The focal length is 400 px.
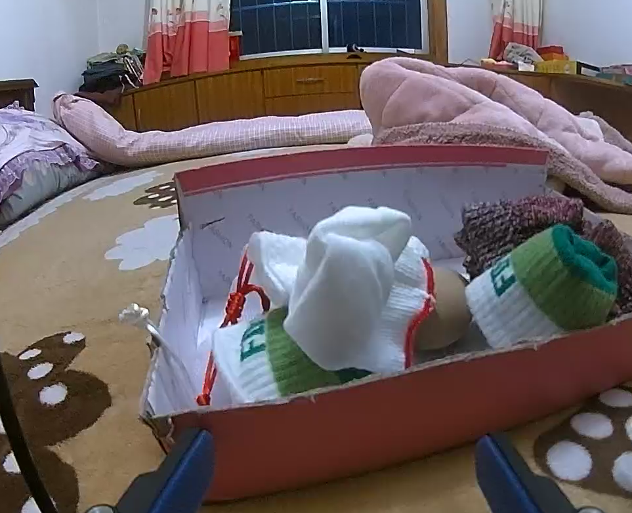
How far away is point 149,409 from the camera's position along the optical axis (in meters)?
0.11

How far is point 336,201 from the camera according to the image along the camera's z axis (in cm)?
26.0

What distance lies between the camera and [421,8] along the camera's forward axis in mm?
2457

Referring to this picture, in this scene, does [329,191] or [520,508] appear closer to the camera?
[520,508]

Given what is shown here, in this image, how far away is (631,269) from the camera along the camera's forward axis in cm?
17.6

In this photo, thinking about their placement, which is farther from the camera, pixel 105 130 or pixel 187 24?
pixel 187 24

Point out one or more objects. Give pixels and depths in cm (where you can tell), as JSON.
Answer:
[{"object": "maroon knit roll", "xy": [524, 227]}, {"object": "green band", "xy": [281, 365]}, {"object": "red cardboard shoebox", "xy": [426, 424], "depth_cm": 12.5}, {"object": "pink quilted blanket", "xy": [524, 122], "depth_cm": 42.8}, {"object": "red string", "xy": [235, 306]}]

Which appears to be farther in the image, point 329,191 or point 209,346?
point 329,191

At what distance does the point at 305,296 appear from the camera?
4.79 inches

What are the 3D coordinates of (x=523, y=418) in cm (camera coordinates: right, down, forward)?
(8.6, 6.4, 14.0)

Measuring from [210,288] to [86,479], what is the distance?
0.15 metres

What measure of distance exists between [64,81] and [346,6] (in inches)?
75.03

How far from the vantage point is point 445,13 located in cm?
232.8

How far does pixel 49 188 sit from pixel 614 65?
2.42m

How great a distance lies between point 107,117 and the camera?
3.455 ft

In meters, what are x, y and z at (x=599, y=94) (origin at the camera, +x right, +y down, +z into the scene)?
(1.501, -0.979, 1.680)

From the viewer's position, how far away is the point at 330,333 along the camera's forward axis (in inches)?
4.74

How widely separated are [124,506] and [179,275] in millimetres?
155
